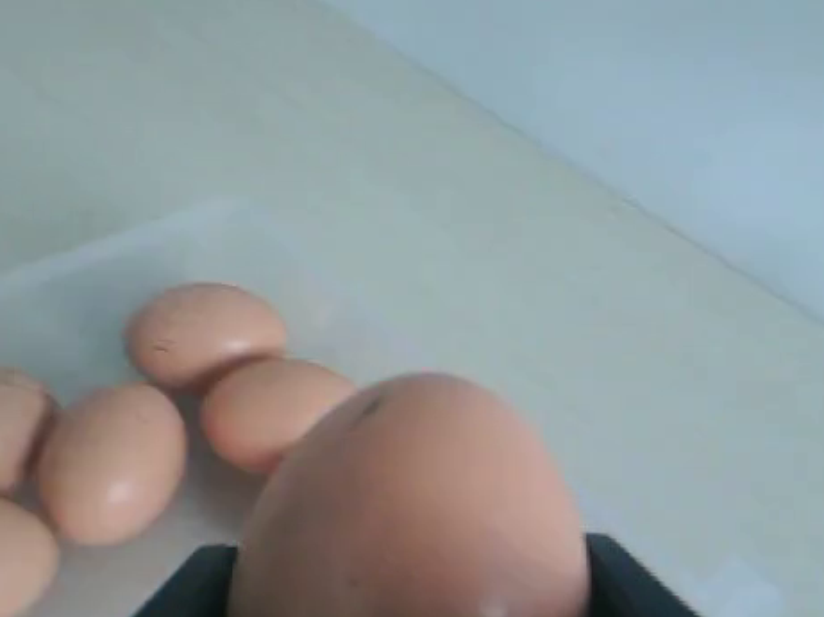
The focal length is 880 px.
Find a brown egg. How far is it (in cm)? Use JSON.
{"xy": [412, 583], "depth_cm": 9.0}
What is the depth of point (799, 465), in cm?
38.9
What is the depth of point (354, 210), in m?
0.452
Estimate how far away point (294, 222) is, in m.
0.433
